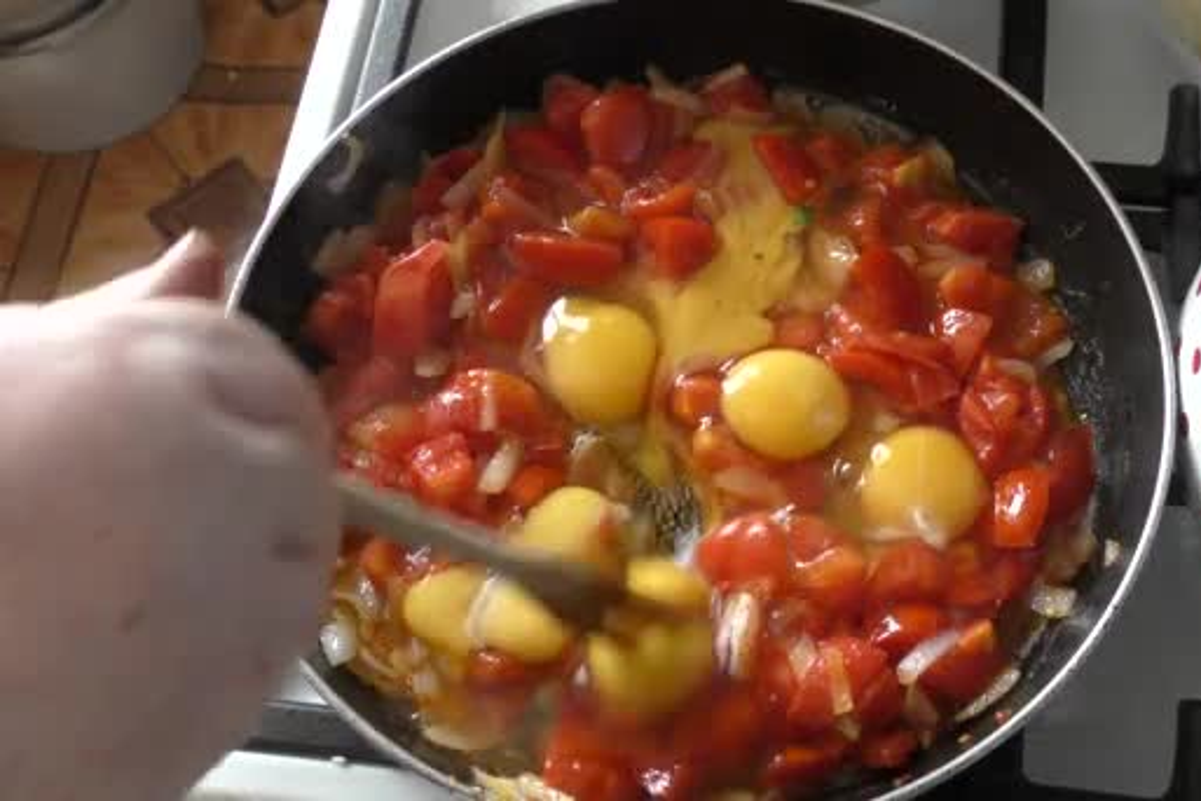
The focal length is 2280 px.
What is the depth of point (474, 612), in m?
0.606
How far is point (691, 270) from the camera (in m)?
0.662
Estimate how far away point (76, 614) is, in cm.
36.0
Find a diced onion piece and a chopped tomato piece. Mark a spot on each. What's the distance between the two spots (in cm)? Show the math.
Diced onion piece: pixel (478, 172), depth ≈ 67.8 cm
Chopped tomato piece: pixel (897, 368), depth ≈ 63.9 cm
Difference across the image ≈ 13.5 cm
Depth difference = 67.8 - 63.9 = 3.9 cm
Total distance = √(difference across the image² + depth difference²) = √(13.5² + 3.9²) = 14.1 cm
